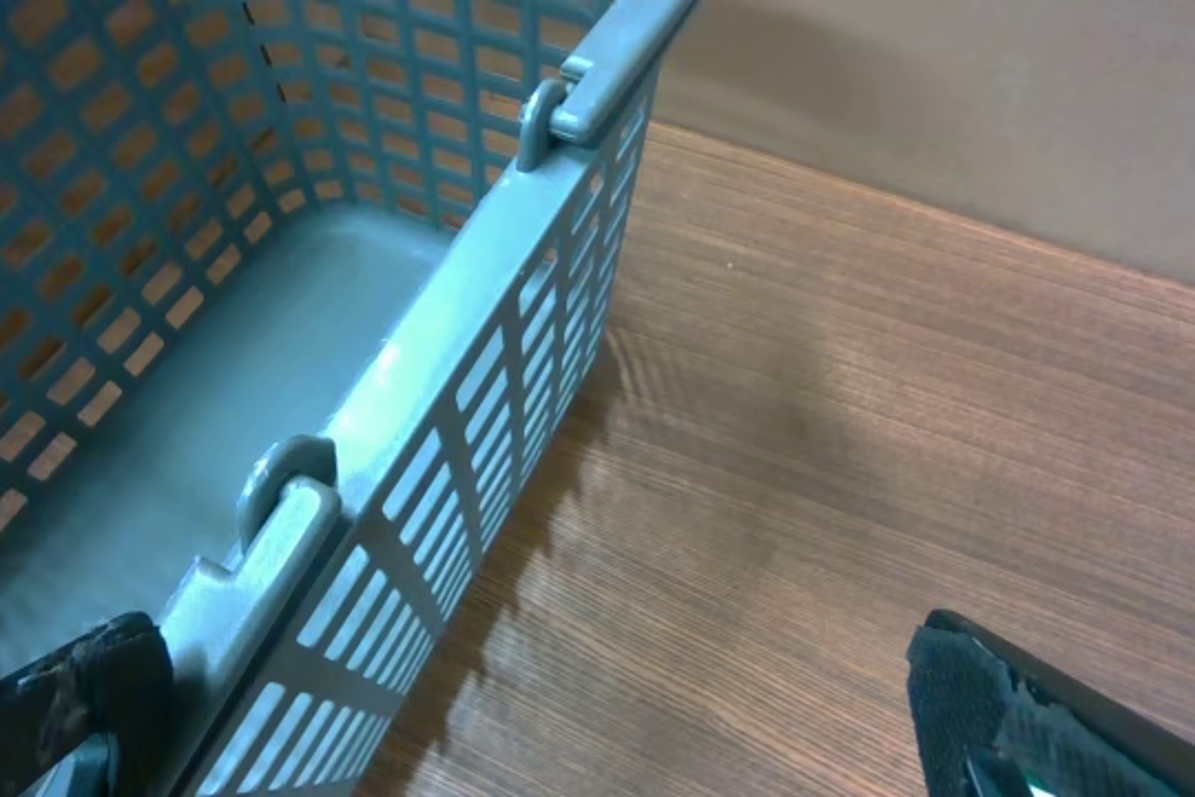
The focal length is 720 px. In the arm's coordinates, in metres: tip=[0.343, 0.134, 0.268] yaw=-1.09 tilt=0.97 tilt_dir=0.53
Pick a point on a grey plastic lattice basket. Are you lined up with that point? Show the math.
Grey plastic lattice basket: pixel (116, 156)
Spot straight below the gripper: (577, 759)
Gap right in the picture ≈ -0.221 m
Gap up in the picture ≈ 0.257 m
Picture right, in the arm's axes = (cos(yaw), sin(yaw)) = (cos(-1.09), sin(-1.09)) = (0.462, -0.887)
Picture up, in the arm's axes = (-sin(yaw), cos(yaw)) = (0.887, 0.462)
Move = gap right × picture right + gap up × picture up = -0.221 × (0.462, -0.887) + 0.257 × (0.887, 0.462) = (0.126, 0.315) m
New position = tip + move = (0.343, 0.134) + (0.126, 0.315) = (0.469, 0.449) m
Distance to move = √(0.126² + 0.315²) = 0.339 m
Lined up (within 0.02 m)? 0.339 ≥ 0.02, so no
